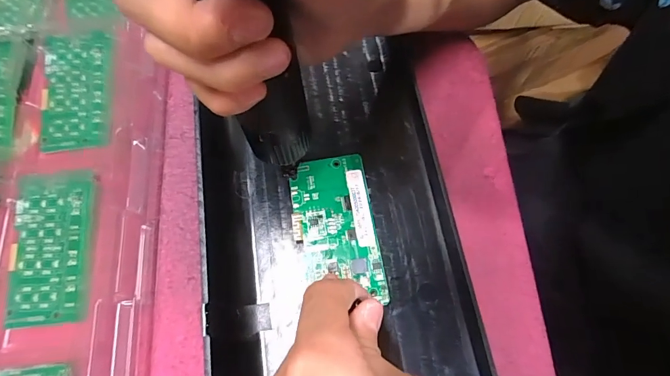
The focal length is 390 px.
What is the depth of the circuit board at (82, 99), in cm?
27.5
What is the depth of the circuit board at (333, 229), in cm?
23.5
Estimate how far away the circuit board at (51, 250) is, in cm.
23.7
